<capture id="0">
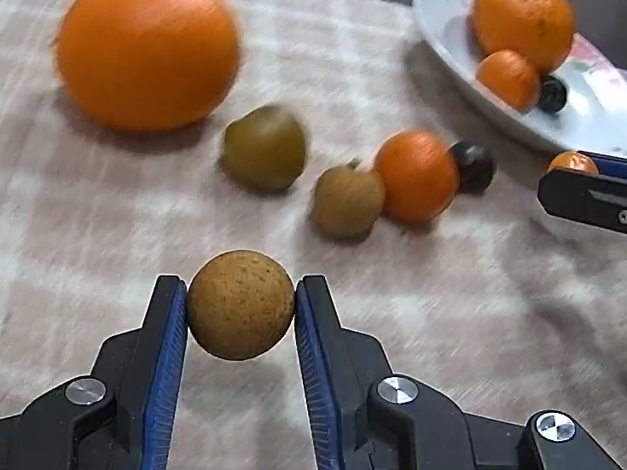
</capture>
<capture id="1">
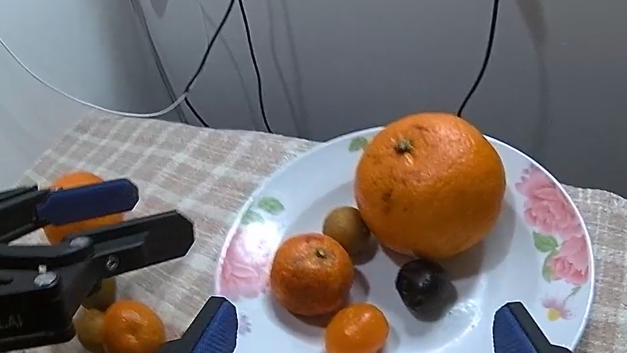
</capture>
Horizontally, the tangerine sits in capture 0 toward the left.
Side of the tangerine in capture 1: right.
